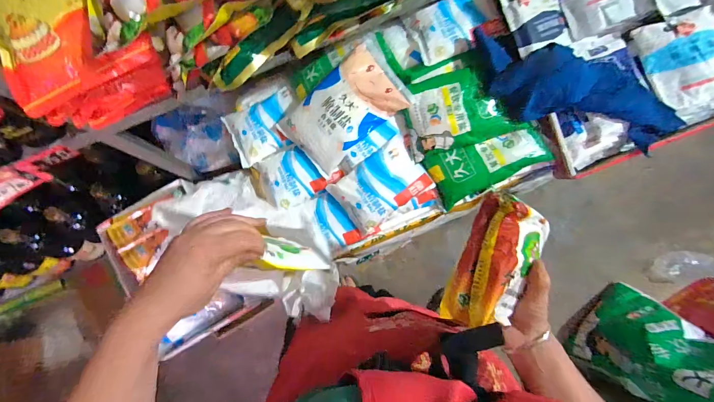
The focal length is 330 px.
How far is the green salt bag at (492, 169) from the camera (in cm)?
58.7
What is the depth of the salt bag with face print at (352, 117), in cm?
59.3
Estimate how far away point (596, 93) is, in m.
0.505
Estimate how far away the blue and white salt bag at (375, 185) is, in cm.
60.4
